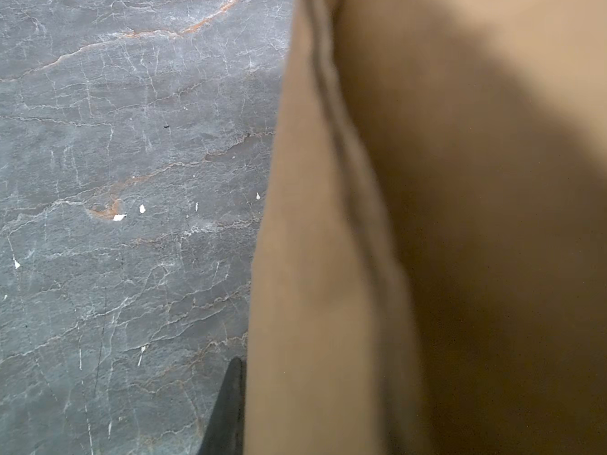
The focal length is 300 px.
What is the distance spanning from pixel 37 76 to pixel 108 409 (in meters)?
0.221

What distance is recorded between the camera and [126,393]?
0.473 ft

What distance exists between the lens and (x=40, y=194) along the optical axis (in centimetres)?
16.5

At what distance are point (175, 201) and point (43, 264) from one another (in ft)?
0.263

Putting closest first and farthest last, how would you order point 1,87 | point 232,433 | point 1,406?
point 232,433 < point 1,406 < point 1,87

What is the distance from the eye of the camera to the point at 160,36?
0.226 m

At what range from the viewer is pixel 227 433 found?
0.071 meters

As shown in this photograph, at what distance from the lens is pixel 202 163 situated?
0.194m

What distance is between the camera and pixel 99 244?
164 millimetres

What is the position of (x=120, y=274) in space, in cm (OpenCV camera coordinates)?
(-10.4, 2.5, 16.1)

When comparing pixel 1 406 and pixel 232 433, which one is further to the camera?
pixel 1 406

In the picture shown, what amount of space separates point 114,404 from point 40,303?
0.065 meters

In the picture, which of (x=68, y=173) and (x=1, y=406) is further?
(x=68, y=173)

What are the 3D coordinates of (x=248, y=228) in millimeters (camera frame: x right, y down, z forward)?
(-35, 0, 186)

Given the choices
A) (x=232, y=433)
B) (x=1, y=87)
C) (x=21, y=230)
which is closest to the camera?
(x=232, y=433)

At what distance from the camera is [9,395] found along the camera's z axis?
13.2cm

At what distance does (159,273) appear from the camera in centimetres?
16.6

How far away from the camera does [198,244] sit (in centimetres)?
17.6

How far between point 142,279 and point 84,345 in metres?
0.041

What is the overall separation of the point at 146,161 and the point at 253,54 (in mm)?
122

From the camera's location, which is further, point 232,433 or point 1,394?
point 1,394

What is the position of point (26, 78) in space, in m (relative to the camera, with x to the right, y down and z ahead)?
(-0.206, -0.104, 0.190)

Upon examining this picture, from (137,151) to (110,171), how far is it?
2.1 centimetres
